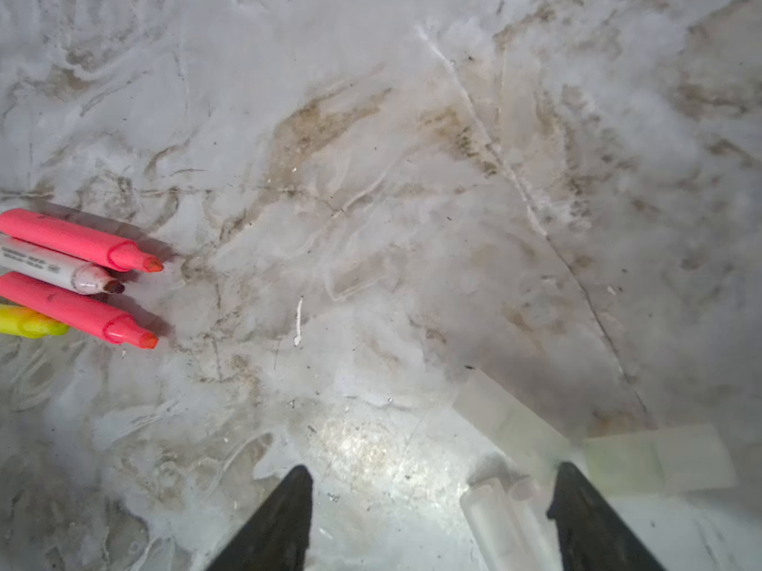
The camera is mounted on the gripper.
Input: Measuring x from the photo's centre, increasing to the right, is the white pen at (42,263)'s horizontal error positive or negative?
(A) negative (B) positive
Output: A
Input: Suppose a hand presses on the camera-view right side of the yellow pen at (12,319) and shoves it sideways; will the yellow pen at (12,319) go away from the gripper or toward the gripper?
(A) toward the gripper (B) away from the gripper
Output: B
Input: Scanning the photo from its left edge to its right, does the centre come after or before the white pen at (42,263)?
(A) after (B) before
Output: A
